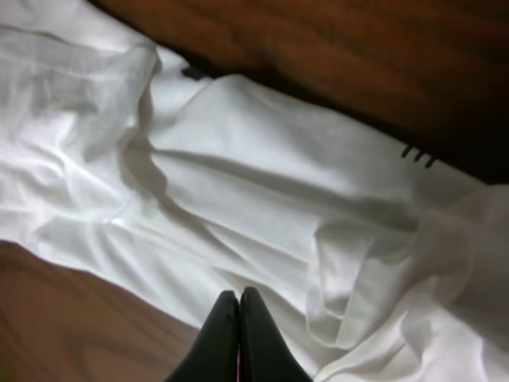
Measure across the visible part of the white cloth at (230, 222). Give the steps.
Actual size ≈ 12.8 cm
Opposite edges: (189, 324), (283, 94)
Size in pixels = √((283 − 189)² + (324 − 94)²) = 248 px
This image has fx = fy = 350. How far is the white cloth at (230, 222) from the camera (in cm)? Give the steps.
Depth = focal length × actual size / size in pixels = 350 × 12.8 / 248 = 18.1 cm
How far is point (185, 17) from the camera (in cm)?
19.1
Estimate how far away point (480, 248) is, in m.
0.111
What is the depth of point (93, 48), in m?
0.211
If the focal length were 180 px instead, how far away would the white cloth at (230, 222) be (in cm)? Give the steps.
Depth = focal length × actual size / size in pixels = 180 × 12.8 / 248 = 9.3 cm
